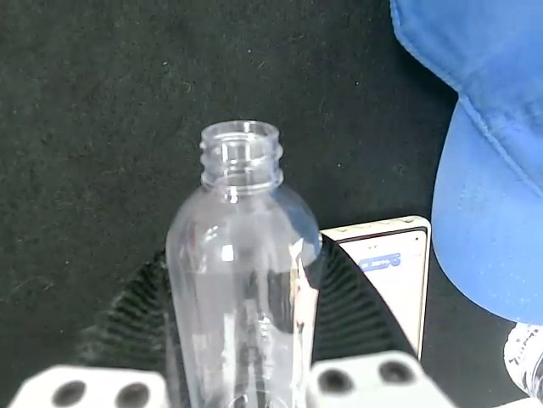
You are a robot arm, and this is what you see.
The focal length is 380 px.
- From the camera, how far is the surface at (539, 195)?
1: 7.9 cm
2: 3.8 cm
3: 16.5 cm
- 3
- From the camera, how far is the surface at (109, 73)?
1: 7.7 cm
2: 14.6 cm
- 2
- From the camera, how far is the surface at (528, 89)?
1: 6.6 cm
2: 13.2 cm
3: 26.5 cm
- 2
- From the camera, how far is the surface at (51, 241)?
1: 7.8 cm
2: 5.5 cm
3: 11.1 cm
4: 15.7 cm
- 4
